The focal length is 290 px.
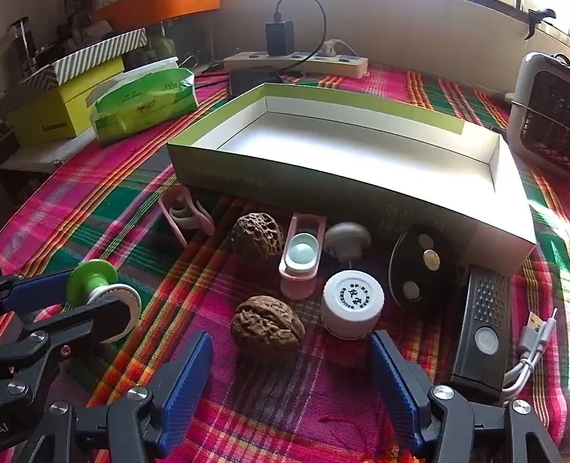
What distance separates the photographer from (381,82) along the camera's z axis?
404mm

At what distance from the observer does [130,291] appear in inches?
4.66

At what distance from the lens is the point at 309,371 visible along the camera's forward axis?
113 millimetres

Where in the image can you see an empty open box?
(336,172)

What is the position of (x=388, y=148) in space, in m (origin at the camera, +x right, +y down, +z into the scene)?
(0.090, -0.075, 0.236)

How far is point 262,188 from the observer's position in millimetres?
178

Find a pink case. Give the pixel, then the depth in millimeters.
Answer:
(303,252), 133 millimeters

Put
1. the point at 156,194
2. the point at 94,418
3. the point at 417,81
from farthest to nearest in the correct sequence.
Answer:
the point at 417,81
the point at 156,194
the point at 94,418

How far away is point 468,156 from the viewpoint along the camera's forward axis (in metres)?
0.229

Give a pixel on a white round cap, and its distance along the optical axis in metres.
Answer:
[352,303], 0.115 metres

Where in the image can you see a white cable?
(538,348)

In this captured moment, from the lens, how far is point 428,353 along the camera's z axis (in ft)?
0.372

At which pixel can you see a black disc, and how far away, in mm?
(420,266), 124 mm

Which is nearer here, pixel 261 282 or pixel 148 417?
pixel 148 417

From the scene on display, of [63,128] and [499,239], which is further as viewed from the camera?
[63,128]

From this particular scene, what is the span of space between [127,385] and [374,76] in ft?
1.704

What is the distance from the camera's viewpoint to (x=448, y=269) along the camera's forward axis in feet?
0.411

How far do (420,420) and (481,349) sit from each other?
0.054 meters

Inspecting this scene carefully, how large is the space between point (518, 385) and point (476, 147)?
212 millimetres

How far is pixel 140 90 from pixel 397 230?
0.340 metres

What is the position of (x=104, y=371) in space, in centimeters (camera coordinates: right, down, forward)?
(-9.2, 6.8, 11.2)

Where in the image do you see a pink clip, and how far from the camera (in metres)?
(183, 215), 0.171 metres

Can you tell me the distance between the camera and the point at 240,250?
0.142 m
